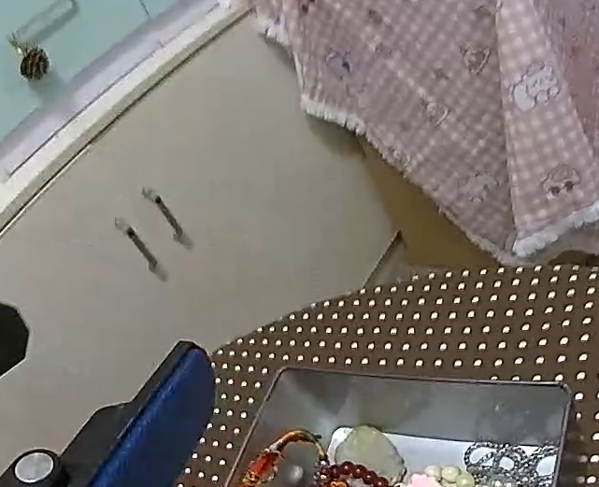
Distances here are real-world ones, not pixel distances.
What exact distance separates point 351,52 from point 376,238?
1.555ft

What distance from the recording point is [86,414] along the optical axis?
827 mm

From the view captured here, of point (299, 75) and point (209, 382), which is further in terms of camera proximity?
point (299, 75)

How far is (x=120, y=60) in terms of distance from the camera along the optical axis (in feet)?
3.00

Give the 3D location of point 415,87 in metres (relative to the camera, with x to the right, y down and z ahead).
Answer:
(0.196, -0.271, 0.962)

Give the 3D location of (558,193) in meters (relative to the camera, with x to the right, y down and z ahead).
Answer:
(0.401, -0.076, 0.833)

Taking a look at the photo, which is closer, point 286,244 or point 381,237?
point 286,244

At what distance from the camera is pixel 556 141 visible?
0.80 m

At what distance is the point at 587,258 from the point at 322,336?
950 mm

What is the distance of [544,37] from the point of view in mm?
739

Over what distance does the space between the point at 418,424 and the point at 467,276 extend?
0.393ft

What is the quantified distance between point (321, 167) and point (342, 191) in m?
0.09

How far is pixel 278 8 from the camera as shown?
978 millimetres

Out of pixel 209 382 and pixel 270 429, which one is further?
pixel 270 429

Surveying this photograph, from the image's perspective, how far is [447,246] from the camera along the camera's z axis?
1258 millimetres

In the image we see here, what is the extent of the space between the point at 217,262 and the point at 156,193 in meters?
0.17

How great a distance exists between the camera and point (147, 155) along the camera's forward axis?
2.864 feet

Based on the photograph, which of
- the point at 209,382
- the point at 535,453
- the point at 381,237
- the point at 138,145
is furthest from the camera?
the point at 381,237

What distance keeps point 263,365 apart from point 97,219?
0.53 metres

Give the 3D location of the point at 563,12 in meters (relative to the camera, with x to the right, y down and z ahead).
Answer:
(0.426, -0.384, 0.828)

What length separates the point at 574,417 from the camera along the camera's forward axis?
25.1 cm

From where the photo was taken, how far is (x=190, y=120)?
0.92 metres

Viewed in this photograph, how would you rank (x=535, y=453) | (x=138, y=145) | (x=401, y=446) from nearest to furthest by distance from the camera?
(x=535, y=453) → (x=401, y=446) → (x=138, y=145)
